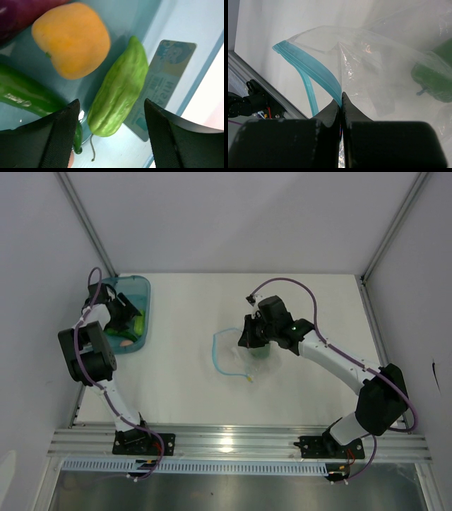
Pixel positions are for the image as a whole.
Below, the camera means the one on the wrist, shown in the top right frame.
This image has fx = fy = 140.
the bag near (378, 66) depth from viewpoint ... 11.8 inches
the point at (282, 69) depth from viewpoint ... 17.6 inches
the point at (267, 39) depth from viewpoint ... 18.4 inches
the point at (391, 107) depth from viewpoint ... 11.8 inches
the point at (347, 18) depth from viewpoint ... 12.6 inches
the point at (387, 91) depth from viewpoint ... 11.8 inches
